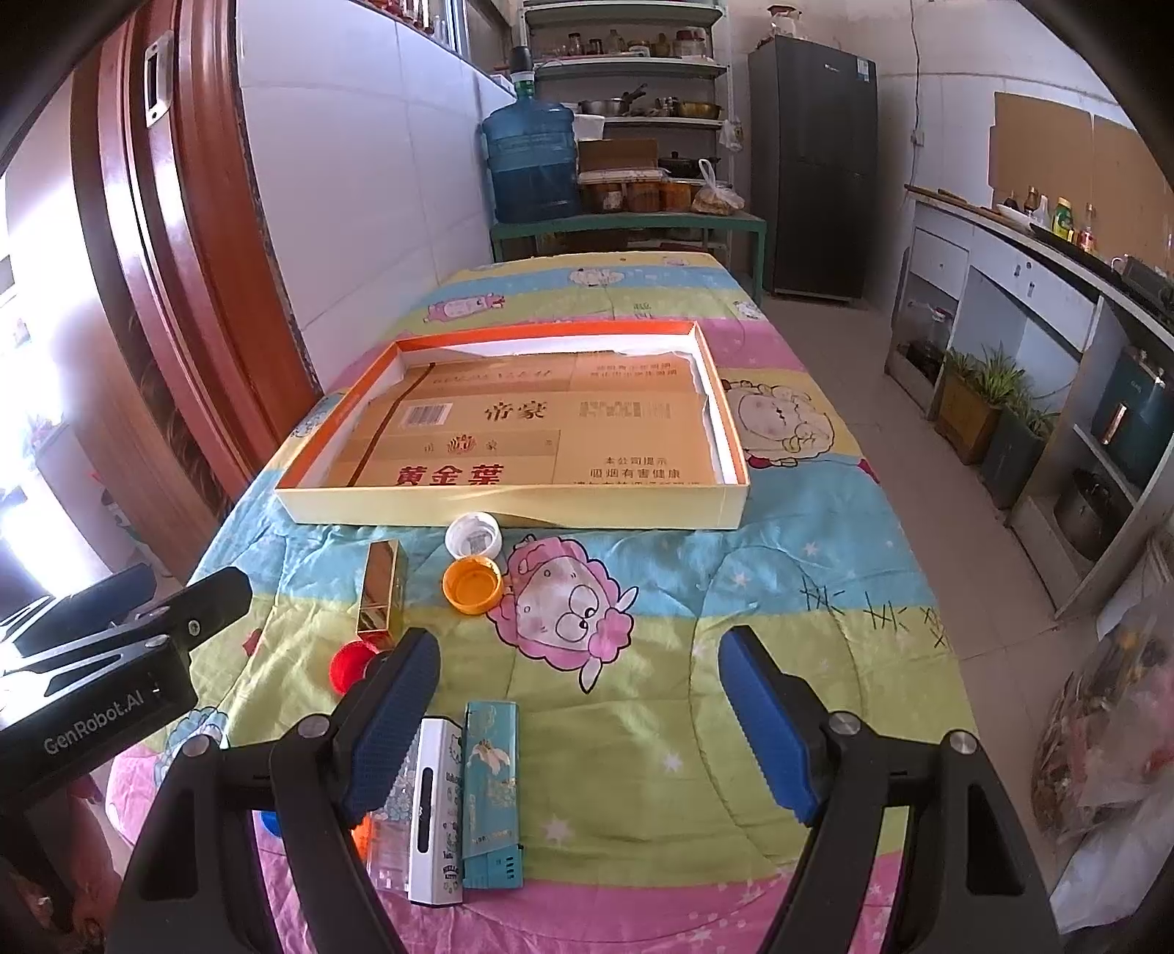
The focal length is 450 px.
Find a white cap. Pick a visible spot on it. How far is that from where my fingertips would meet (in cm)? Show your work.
Where the fingertips would meet: pixel (587, 636), depth ≈ 12.9 cm
White cap: pixel (475, 534), depth ≈ 25.2 cm
Ahead = object depth − fingertip depth = 25.2 − 12.9 = 12.3 cm
Right of the fingertips ≈ -6.3 cm
Down from the fingertips ≈ -2.4 cm
Total distance = √(ahead² + right² + down²) = √(12.3² + (-6.3)² + (-2.4)²) = 14.0 cm
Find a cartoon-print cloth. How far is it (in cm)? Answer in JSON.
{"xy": [658, 839], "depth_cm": 13.8}
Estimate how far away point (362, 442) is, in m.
0.334
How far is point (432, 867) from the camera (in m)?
0.116
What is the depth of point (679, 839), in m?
0.137
